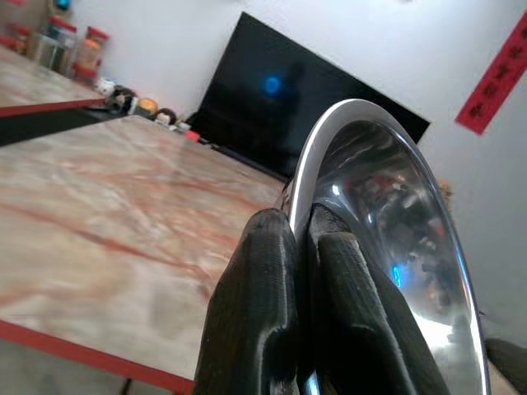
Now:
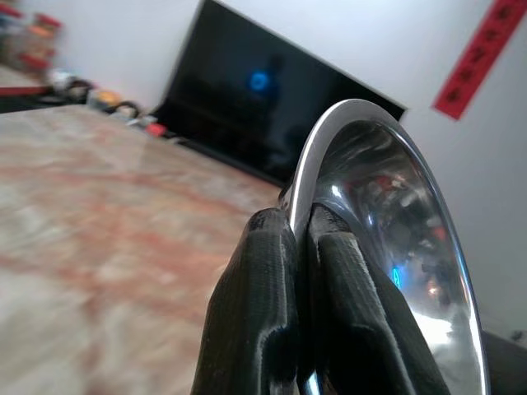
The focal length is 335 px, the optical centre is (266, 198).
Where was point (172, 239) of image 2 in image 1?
[230, 236]
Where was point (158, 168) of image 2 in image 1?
[205, 173]
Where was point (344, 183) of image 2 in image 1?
moved
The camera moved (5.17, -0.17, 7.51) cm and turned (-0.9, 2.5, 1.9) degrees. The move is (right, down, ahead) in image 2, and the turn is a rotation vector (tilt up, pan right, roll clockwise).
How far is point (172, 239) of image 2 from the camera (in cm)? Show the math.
Same point in image 1: (230, 236)
Lens distortion: small
With the camera's turn undone = (230, 236) rotated by (0.9, -2.5, -1.9) degrees = (216, 232)
Parallax in x = 216 - 172 = 44 px
Pixels from centre = 216 - 266 = -50 px
Depth = (focal length · move right - pixels from centre · move ahead) / parallax = (335 · 5.17 - (-50) · 7.51) / 44 = (1731.95 - (-375.5)) / 44 = 2107.45 / 44 = 47.9 cm
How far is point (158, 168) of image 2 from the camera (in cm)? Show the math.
Same point in image 1: (205, 173)
Lens distortion: small
With the camera's turn undone = (205, 173) rotated by (0.9, -2.5, -1.9) degrees = (189, 170)
Parallax in x = 189 - 158 = 31 px
Pixels from centre = 189 - 266 = -77 px
Depth = (focal length · move right - pixels from centre · move ahead) / parallax = (335 · 5.17 - (-77) · 7.51) / 31 = (1731.95 - (-578.27)) / 31 = 2310.22 / 31 = 74.5 cm
